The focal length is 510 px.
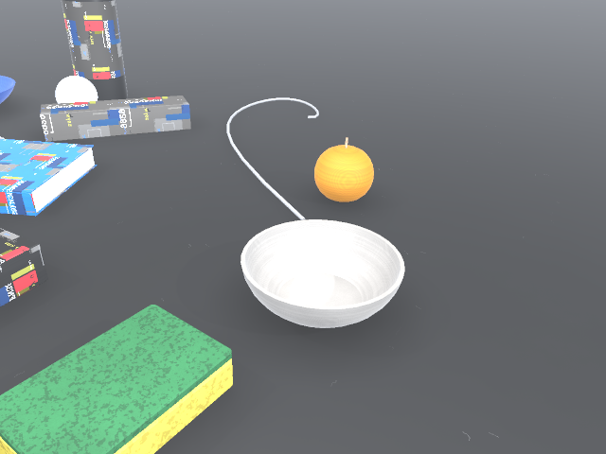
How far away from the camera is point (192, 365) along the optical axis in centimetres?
27.9

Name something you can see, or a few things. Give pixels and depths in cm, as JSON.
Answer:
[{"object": "box", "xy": [114, 117], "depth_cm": 66.7}, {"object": "ball", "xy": [75, 90], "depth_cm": 71.1}, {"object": "bowl", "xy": [322, 271], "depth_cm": 40.6}]

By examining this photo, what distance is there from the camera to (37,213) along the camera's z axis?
0.481 metres

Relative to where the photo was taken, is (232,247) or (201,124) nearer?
(232,247)

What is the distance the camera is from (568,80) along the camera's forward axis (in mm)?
1087

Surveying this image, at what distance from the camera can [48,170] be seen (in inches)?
20.12

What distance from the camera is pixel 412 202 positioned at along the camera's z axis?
0.534 meters

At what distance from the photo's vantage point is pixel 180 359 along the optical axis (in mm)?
283

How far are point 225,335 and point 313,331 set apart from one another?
0.060 m

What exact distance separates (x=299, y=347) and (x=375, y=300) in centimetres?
6.1

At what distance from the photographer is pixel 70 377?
26.8 centimetres

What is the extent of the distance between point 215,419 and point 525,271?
286 mm

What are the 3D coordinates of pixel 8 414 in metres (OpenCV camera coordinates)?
(-0.143, 0.091, 0.246)

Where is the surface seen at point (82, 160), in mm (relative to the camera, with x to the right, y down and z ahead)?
(-244, -74, 560)

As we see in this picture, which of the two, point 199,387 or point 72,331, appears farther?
point 72,331

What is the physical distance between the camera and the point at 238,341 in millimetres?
338

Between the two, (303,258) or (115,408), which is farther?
(303,258)

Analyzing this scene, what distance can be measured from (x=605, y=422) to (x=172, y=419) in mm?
244
